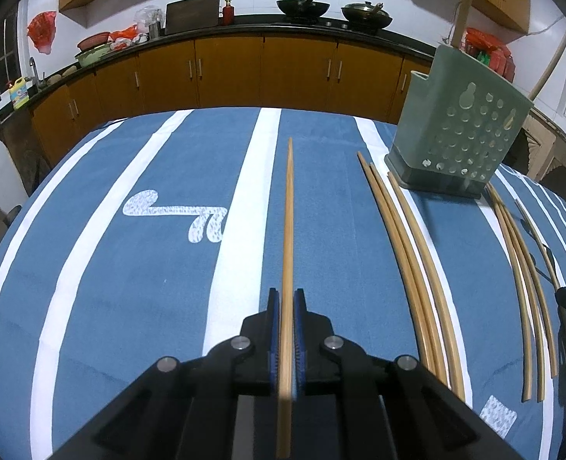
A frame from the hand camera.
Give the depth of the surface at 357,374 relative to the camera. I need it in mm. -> 59mm
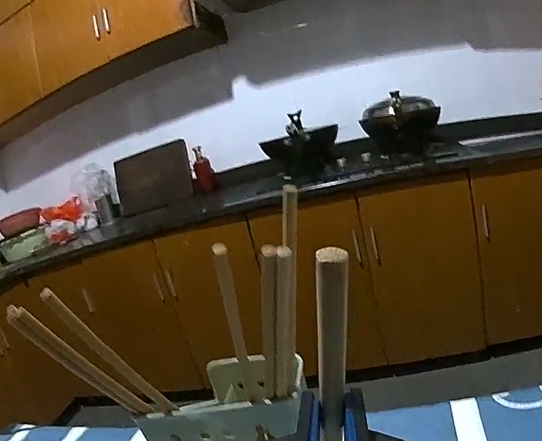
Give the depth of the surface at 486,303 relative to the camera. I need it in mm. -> 1355mm
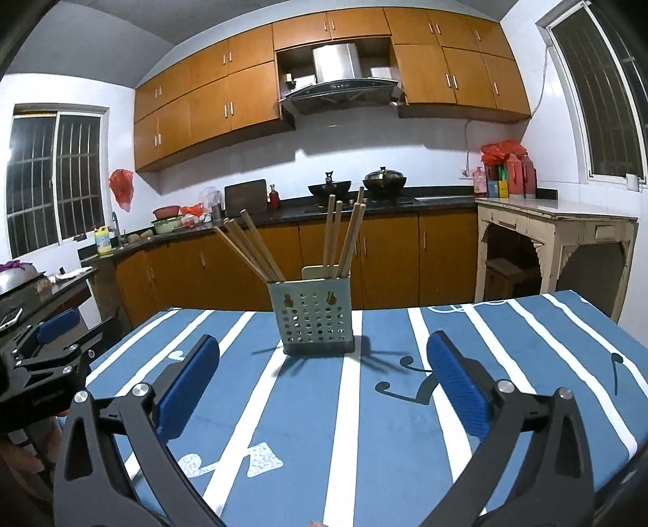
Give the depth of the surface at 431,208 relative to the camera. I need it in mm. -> 1389mm
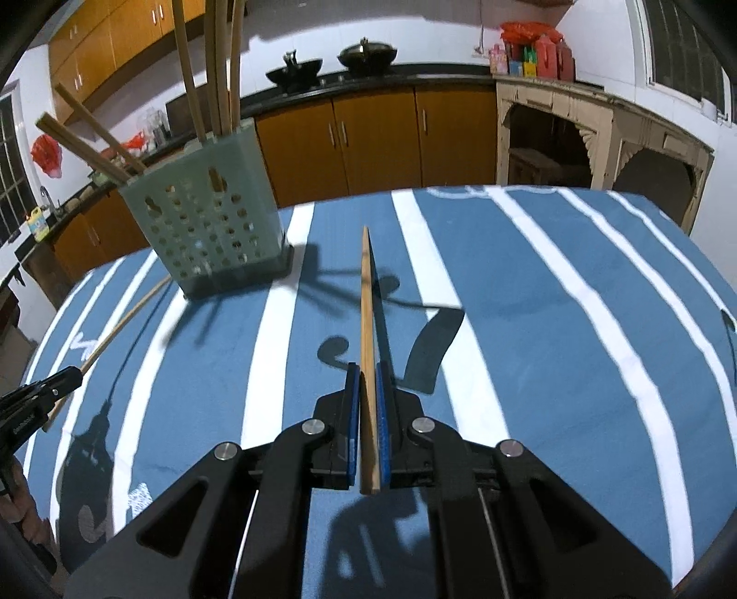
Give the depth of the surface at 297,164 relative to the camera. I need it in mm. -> 1242mm
